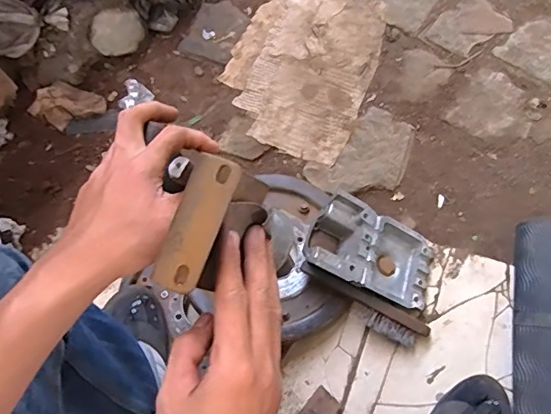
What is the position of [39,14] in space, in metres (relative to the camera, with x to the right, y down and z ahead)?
(-0.462, -0.379, 0.989)

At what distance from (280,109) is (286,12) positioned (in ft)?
0.81

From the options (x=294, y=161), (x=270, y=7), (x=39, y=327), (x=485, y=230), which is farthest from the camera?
(x=270, y=7)

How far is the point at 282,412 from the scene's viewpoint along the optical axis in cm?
79.8

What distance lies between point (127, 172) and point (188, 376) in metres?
0.14

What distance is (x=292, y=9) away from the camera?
106.9 centimetres

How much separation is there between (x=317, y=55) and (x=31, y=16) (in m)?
0.57

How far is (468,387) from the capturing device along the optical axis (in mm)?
753

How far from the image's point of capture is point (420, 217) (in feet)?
2.95

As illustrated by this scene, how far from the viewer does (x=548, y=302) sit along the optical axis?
746 millimetres

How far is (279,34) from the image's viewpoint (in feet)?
3.44

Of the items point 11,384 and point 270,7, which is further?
point 270,7

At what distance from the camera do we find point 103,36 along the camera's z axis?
999 millimetres

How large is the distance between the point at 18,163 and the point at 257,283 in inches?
33.33

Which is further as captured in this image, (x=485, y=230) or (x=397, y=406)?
(x=485, y=230)

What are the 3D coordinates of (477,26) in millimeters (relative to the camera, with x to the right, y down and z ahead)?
(445, -399, 1028)

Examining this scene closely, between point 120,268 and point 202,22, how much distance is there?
0.88 meters

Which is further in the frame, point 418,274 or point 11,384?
point 418,274

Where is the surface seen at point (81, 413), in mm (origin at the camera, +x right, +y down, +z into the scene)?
(-205, 219, 541)

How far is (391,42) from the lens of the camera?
1.03 meters

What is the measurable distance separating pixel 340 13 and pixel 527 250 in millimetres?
638

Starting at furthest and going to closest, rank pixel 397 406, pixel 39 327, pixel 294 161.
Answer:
pixel 294 161 > pixel 397 406 > pixel 39 327

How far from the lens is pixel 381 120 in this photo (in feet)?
3.16
